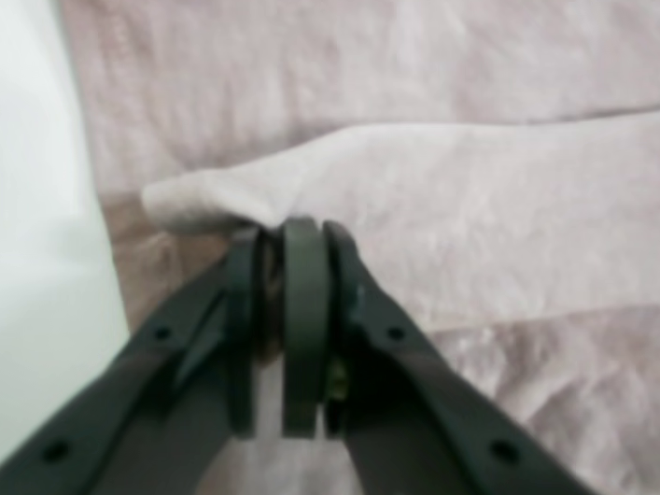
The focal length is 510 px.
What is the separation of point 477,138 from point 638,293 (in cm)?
5.4

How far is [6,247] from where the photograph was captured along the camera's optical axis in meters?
0.139

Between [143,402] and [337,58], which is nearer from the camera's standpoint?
[143,402]

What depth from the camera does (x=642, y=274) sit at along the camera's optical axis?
129 millimetres

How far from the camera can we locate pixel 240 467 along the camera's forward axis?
0.125m

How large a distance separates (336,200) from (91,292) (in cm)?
7.2

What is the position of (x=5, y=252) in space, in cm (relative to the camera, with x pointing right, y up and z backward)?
(-9.4, -0.1, -13.9)

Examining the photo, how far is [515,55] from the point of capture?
0.144m

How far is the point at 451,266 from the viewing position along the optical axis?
0.127 meters

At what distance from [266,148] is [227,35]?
0.033 metres

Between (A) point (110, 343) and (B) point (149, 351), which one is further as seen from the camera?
(A) point (110, 343)

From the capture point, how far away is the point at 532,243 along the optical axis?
5.09 inches

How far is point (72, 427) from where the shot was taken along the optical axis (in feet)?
0.197

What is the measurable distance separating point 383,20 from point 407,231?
5.9cm

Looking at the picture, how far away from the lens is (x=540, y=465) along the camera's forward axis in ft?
0.195

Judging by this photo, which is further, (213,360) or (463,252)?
(463,252)

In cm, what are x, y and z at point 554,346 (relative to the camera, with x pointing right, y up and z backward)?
(5.4, -2.4, -12.7)

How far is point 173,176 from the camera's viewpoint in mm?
138

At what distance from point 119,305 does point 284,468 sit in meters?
0.062

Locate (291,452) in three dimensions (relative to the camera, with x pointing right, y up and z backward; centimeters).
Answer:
(-1.0, -5.2, -12.5)

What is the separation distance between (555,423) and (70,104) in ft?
0.506
